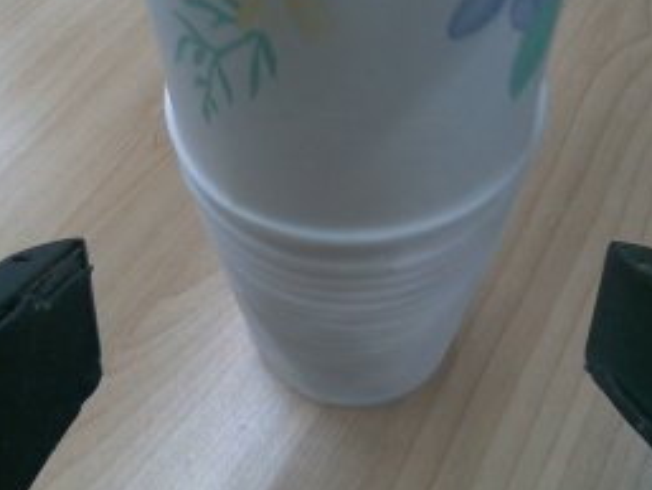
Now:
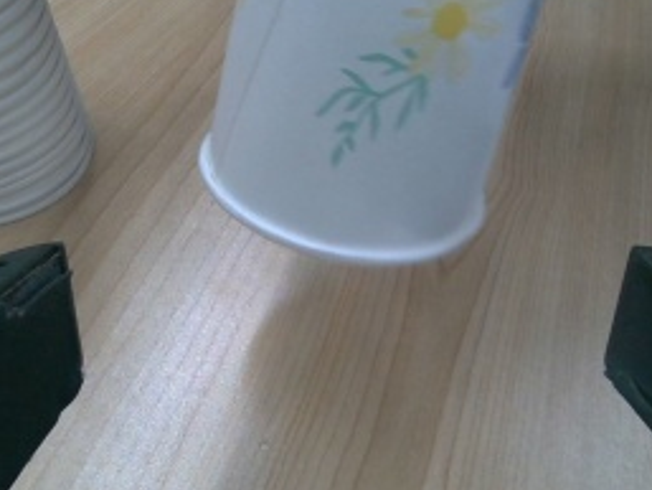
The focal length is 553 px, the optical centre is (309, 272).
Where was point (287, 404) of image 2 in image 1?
out of view
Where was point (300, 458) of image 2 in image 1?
out of view
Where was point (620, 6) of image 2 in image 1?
out of view
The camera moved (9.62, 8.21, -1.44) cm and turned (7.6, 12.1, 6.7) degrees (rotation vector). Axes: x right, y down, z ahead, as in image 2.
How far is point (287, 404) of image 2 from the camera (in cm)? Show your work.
In image 1: out of view, so can't triangulate
Depth by eye ≈ 16.1 cm
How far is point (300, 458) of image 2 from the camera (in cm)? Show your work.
In image 1: out of view, so can't triangulate
Depth by eye ≈ 15.2 cm
